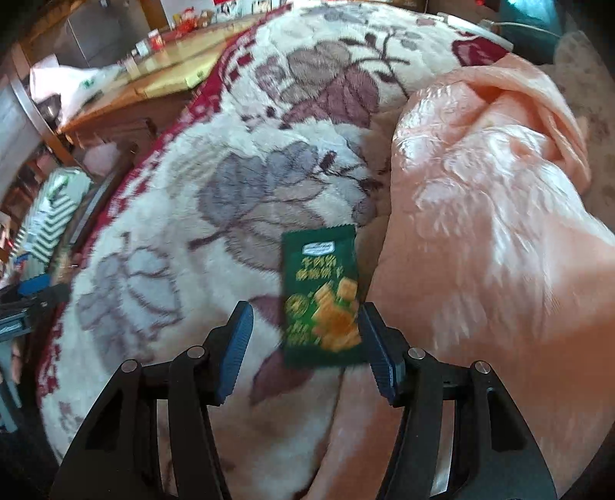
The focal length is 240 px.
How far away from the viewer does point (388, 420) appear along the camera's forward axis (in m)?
0.110

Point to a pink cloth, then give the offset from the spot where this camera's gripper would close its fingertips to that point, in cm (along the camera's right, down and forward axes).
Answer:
[481,230], offset (7.6, -4.5, -4.7)

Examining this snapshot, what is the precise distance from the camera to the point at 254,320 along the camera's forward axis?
0.500ft

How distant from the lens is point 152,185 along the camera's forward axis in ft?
0.703

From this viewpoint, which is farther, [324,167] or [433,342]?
[324,167]

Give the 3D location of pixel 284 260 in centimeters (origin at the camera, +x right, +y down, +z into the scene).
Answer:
(-1.4, 0.7, 16.5)

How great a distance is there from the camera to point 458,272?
88mm

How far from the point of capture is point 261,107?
271 millimetres

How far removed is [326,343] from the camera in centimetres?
13.5

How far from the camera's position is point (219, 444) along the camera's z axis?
11.0 centimetres

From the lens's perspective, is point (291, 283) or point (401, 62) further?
point (401, 62)

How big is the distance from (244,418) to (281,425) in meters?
0.025

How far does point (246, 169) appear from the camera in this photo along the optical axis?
0.680ft

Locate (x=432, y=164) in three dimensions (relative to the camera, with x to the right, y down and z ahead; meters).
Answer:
(0.090, -0.061, 0.140)

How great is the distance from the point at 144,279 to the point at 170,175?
0.391ft

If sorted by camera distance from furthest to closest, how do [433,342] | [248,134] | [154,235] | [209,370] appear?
[248,134] > [154,235] > [433,342] > [209,370]

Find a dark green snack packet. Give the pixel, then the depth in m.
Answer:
(321,295), 0.146 m

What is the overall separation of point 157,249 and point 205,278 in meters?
0.060

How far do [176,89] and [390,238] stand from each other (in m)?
0.505
